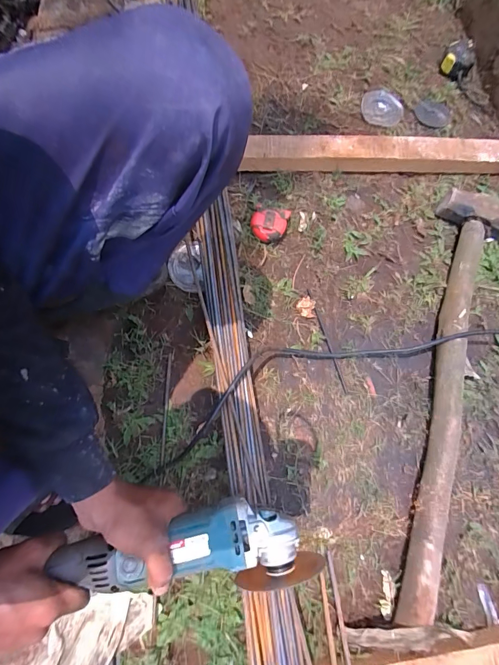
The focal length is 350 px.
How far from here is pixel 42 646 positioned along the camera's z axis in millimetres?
429

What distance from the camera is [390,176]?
68.5 centimetres

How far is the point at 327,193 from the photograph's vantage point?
2.167ft

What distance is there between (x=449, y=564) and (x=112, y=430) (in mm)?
497

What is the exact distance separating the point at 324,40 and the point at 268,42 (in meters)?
0.127

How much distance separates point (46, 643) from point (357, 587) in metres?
0.394

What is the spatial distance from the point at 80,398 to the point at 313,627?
15.87 inches

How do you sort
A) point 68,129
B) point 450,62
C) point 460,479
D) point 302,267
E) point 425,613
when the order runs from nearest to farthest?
point 68,129 → point 425,613 → point 460,479 → point 302,267 → point 450,62

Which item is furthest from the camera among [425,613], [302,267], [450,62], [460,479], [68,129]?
[450,62]

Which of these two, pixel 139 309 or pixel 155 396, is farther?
pixel 139 309

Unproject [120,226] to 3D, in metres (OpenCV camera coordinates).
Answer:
(-0.106, -0.088, 0.291)

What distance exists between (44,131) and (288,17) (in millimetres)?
847

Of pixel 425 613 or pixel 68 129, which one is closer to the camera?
pixel 68 129

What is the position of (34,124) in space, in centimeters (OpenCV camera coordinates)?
(-15.4, -14.9, 25.2)

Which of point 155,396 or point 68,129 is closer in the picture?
point 68,129

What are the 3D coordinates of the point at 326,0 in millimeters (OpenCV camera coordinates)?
(185, -800, 848)

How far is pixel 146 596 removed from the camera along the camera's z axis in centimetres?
45.0

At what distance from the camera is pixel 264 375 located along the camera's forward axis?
55.2 cm

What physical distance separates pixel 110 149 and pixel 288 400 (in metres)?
0.402

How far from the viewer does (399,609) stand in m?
0.430

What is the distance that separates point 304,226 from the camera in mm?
636

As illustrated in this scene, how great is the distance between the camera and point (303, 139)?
2.130 ft

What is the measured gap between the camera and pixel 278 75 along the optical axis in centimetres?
75.2
